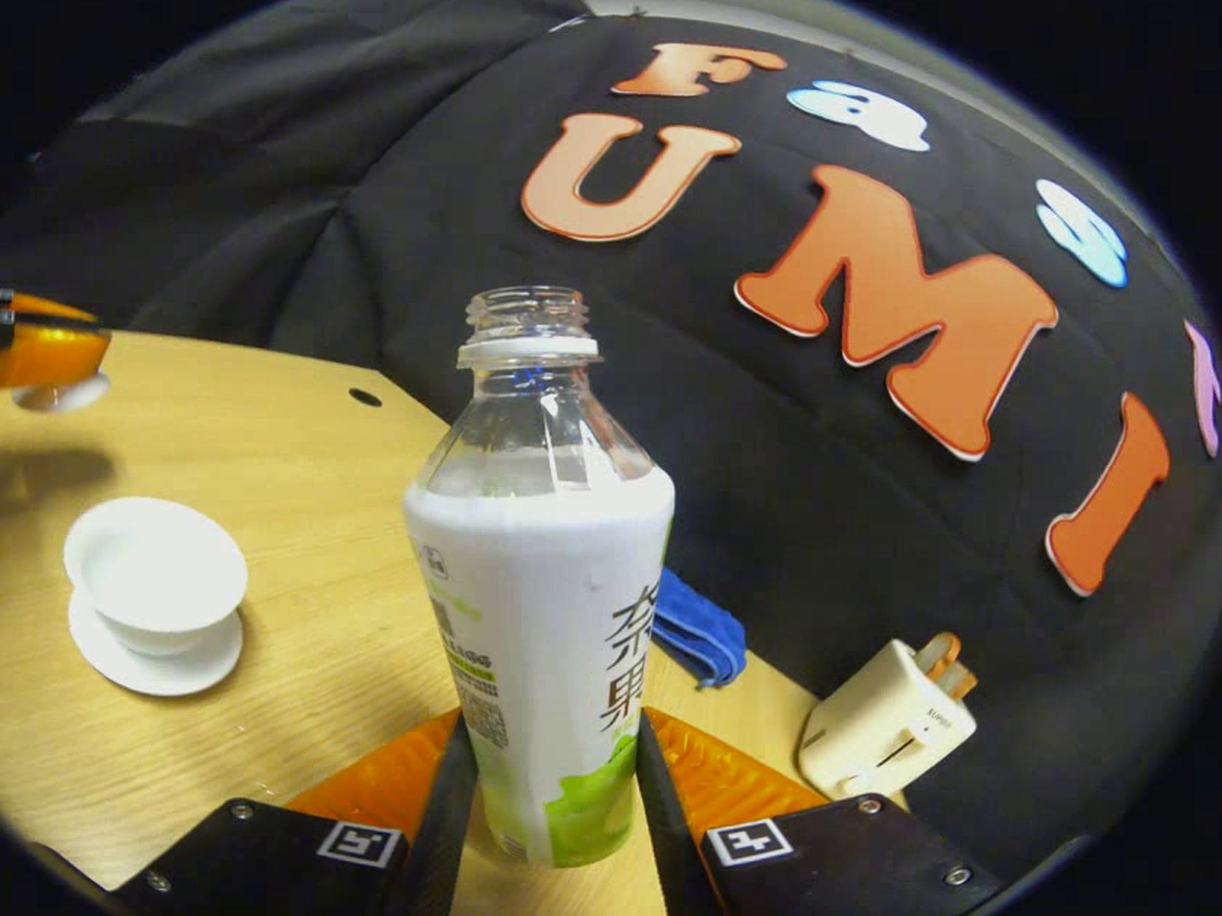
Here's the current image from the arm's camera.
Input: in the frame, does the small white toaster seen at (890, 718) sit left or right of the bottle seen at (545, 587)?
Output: Right.
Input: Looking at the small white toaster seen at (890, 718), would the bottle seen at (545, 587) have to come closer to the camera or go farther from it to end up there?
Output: Farther.
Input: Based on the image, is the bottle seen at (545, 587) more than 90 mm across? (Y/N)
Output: N.
